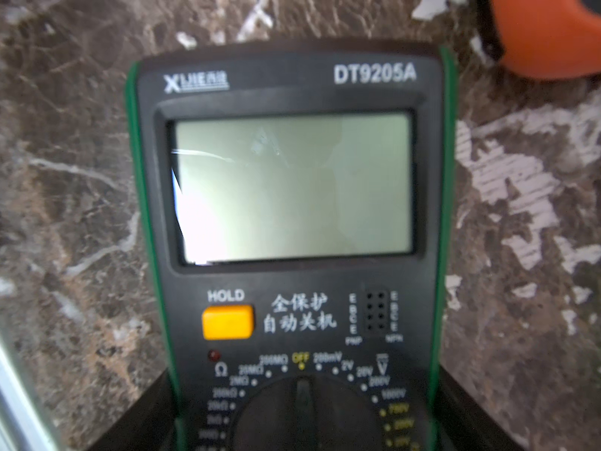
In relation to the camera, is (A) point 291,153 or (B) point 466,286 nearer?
(A) point 291,153

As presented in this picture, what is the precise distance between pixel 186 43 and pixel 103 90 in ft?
0.115

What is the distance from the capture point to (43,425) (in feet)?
0.374

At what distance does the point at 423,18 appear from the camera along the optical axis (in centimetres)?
8.8

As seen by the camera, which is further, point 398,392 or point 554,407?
point 554,407

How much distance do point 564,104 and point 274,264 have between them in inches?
4.64

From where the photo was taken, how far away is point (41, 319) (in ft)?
0.354

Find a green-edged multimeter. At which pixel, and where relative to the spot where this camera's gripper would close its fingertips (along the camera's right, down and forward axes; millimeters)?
(291, 186), offset (-5, -59, -34)

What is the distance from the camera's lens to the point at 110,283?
0.344 ft

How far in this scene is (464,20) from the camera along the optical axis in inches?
3.45

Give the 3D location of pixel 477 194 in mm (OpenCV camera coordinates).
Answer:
(68, -11, 95)

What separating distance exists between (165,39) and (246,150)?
0.066 metres

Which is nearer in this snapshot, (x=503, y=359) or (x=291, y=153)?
(x=291, y=153)

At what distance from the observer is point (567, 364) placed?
103 millimetres

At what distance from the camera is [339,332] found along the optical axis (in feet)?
0.204

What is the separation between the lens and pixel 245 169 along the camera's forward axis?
61 millimetres

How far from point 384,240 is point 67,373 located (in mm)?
142

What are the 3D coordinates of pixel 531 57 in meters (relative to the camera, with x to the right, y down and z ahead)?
(0.063, -0.042, 0.067)
